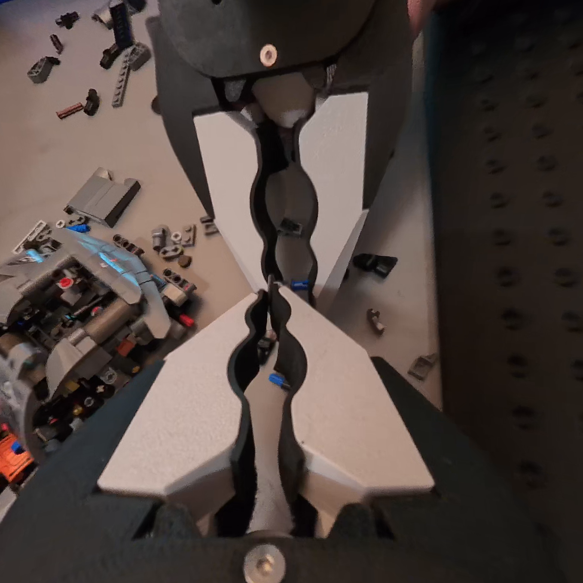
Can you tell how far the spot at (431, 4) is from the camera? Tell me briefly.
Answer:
Close to 166mm.
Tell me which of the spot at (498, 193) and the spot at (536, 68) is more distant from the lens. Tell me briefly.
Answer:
That would be the spot at (536, 68).
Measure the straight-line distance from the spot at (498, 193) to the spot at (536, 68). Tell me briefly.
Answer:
88mm or so.
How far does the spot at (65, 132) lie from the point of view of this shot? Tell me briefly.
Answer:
The depth is 305mm.
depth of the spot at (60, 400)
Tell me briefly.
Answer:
It's 159mm away.
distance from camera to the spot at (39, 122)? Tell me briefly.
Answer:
Looks like 316mm.
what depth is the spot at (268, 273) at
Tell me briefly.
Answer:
Estimated at 167mm.
